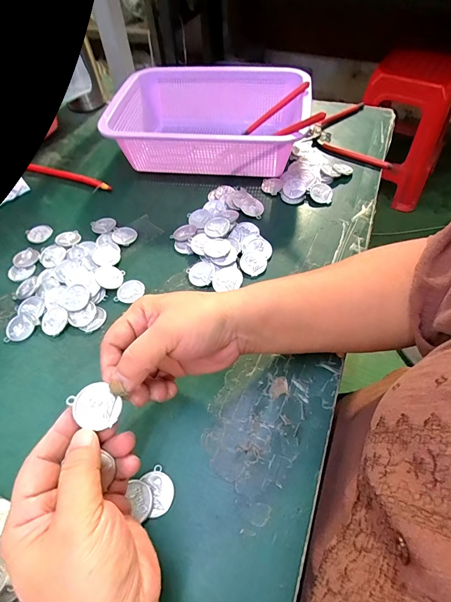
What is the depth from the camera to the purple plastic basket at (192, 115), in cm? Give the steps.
Opposite edges: (100, 115), (310, 115)
True size across the line of sight ≈ 29.5 cm
Size in the image = 310 - 100 = 210 px
Focal length ≈ 340 px
Depth = focal length · true size / size in the image = 340 · 29.5 / 210 = 47.8 cm
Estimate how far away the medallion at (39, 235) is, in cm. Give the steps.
Opposite edges: (25, 233), (52, 233)
True size across the line of sight ≈ 3.3 cm
Size in the image = 52 - 25 = 27 px
Depth = focal length · true size / size in the image = 340 · 3.3 / 27 = 41.6 cm
